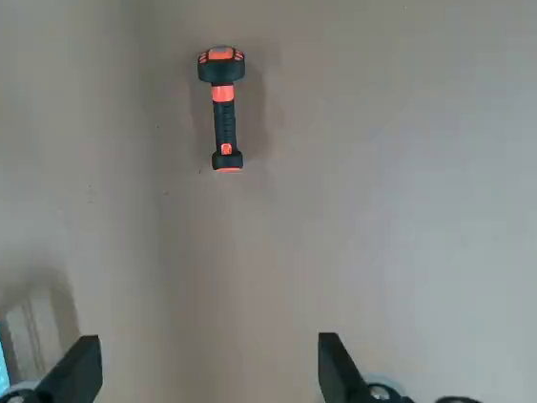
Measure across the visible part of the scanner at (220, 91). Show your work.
Physical size ≈ 18.0 cm
Opposite edges: (220, 46), (220, 170)
Apparent size = 170 − 46 = 124 px
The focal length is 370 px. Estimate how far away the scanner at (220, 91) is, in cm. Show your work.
Distance = focal length × physical size ÷ apparent size = 370 × 18.0 ÷ 124 = 53.7 cm
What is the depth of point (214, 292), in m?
0.665
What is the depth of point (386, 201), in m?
0.630
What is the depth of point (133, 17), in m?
0.581
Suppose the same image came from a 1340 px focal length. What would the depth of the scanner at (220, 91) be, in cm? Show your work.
Distance = focal length × physical size ÷ apparent size = 1340 × 18.0 ÷ 124 = 194.5 cm
